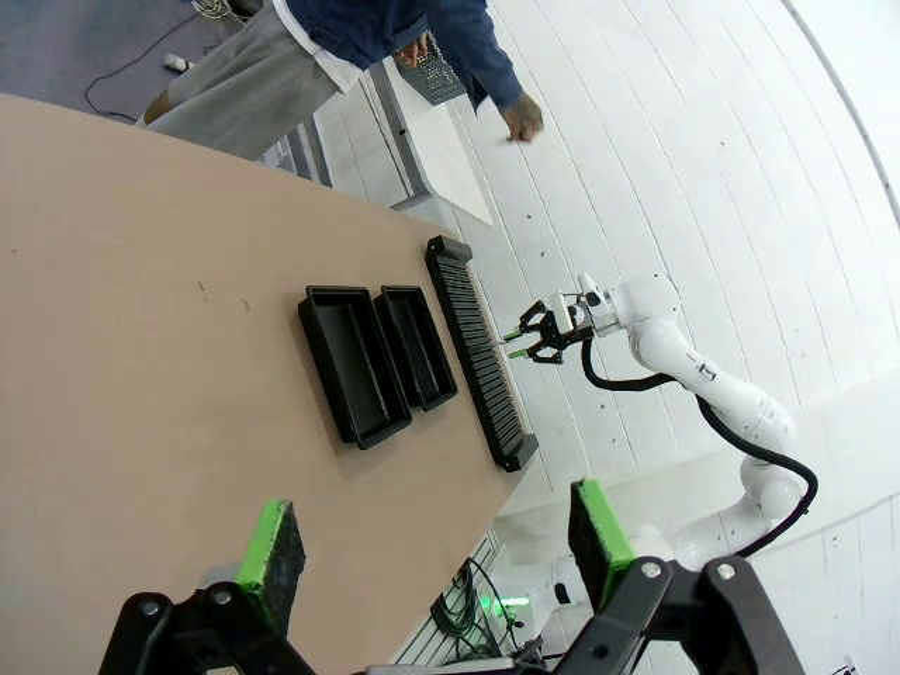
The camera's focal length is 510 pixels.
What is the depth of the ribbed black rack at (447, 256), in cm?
100.3
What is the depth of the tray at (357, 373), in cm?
59.1
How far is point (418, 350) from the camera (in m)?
0.796
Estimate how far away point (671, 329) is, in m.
0.853
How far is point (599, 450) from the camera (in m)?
2.069
